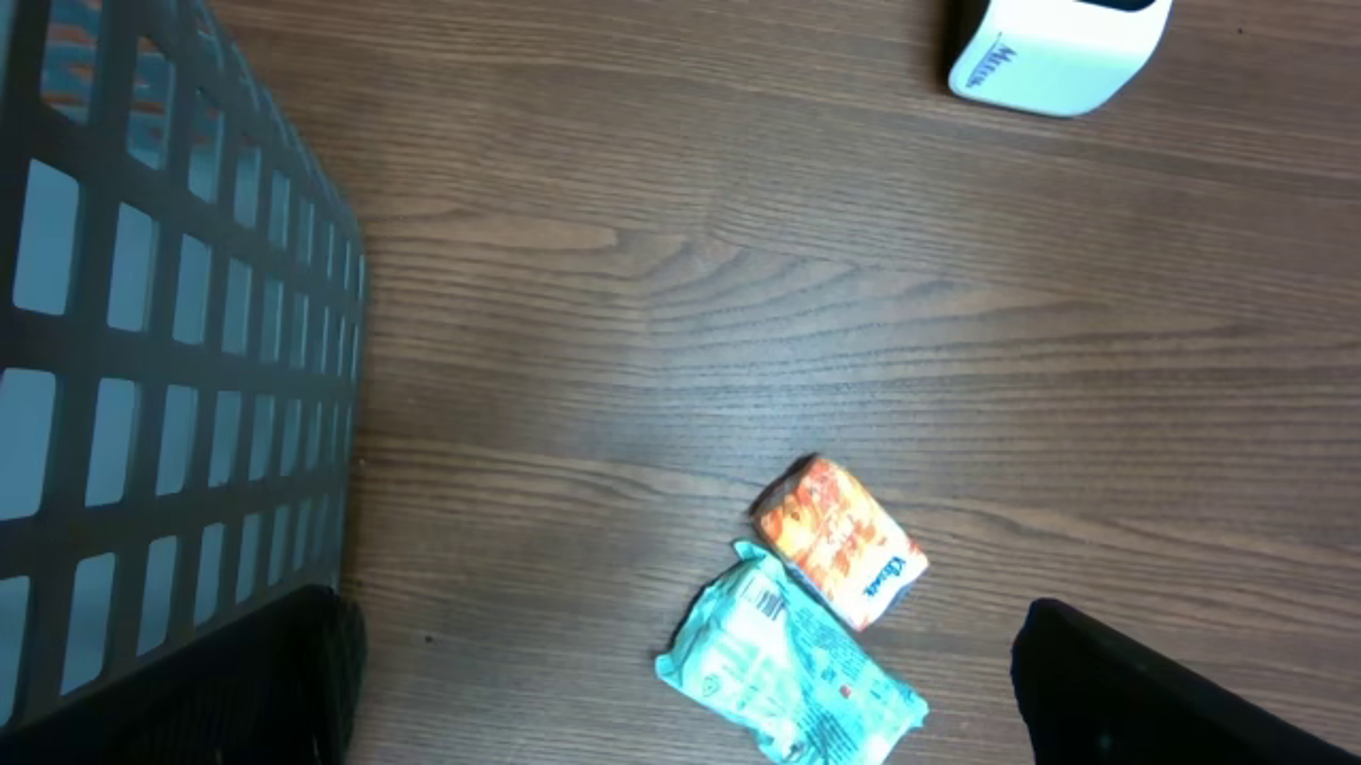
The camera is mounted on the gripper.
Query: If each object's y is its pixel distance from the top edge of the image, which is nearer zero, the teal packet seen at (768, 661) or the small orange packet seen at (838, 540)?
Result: the small orange packet
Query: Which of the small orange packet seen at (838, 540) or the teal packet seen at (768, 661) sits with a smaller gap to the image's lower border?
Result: the teal packet
